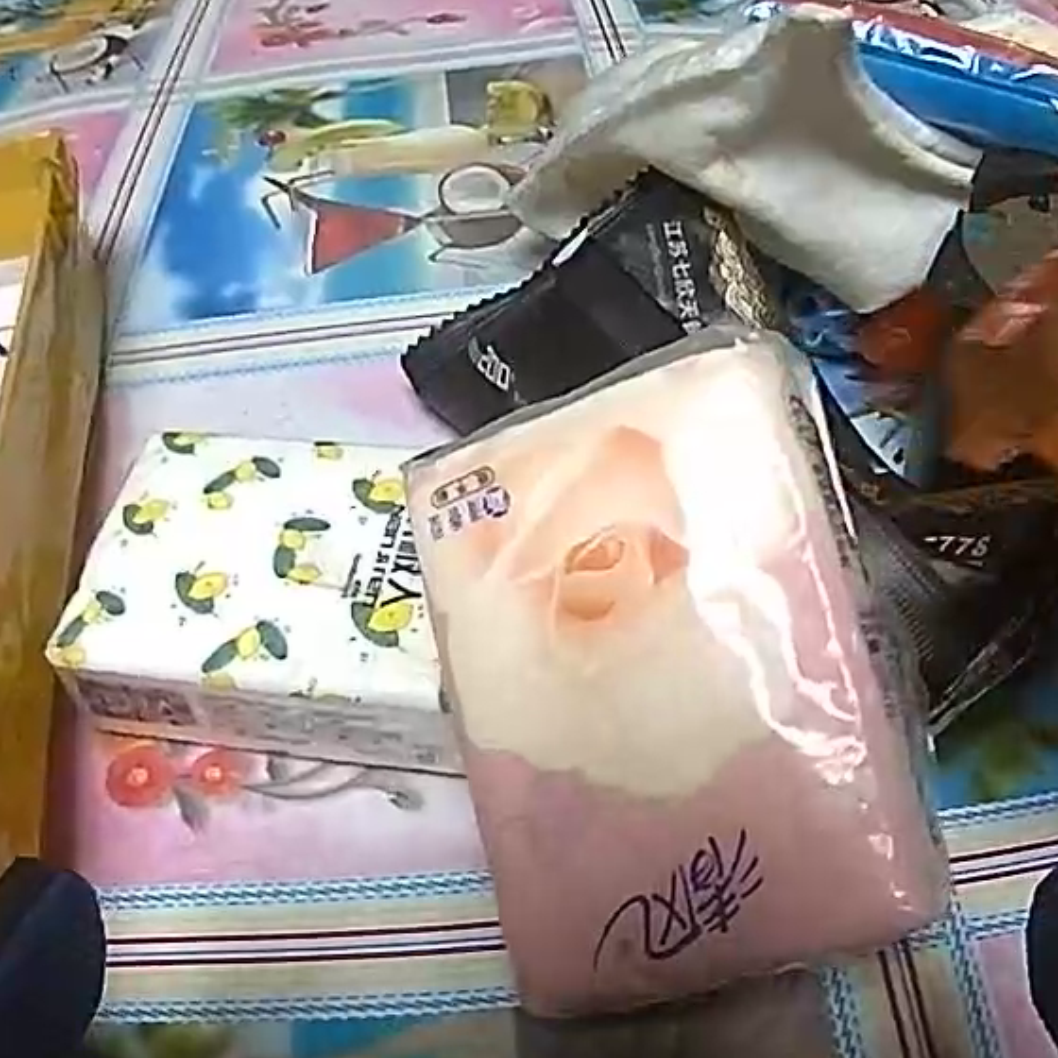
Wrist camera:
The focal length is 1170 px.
### Which edge of the photo, left or right, is the pink tissue pack farther from?
left

### Scanning the photo from its left edge to its right, does the centre come before or after the pink tissue pack?
before

### Which way, right or left, should you tell someone standing in front of the camera and facing it to turn so the white cloth near 771,119 is straight ahead?
left

